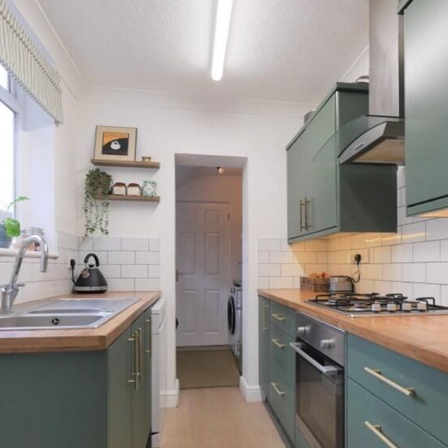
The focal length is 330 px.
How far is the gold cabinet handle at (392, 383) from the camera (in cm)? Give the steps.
Endpoints: (364, 368), (414, 395)
Real size ≈ 15.7 cm
Size in the image = √((414 - 364)² + (395 - 368)²) = 57 px
Depth = focal length · real size / size in the image = 330 · 15.7 / 57 = 90.9 cm
